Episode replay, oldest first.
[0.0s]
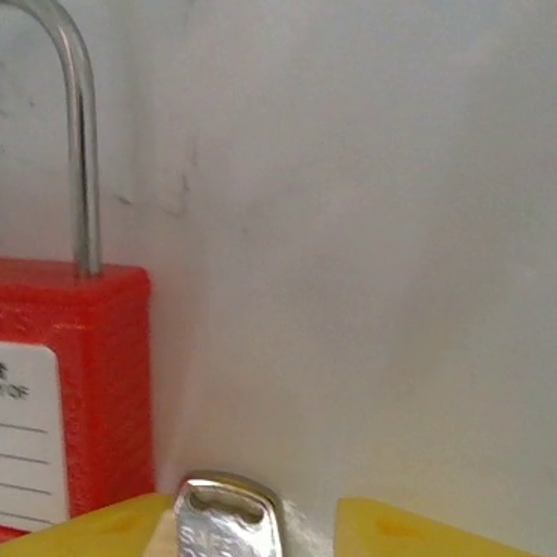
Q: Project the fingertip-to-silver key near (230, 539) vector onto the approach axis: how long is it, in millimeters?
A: 7 millimeters
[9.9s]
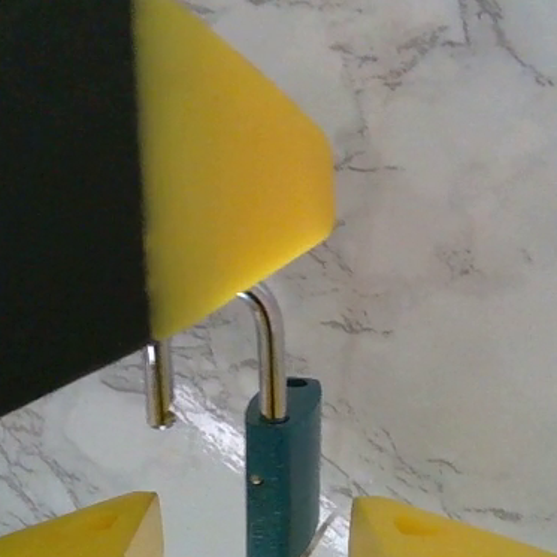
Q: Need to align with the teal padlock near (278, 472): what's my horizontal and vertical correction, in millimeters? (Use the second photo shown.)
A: right by 3 millimeters, then up by 16 millimeters
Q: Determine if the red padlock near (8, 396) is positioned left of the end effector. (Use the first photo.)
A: yep
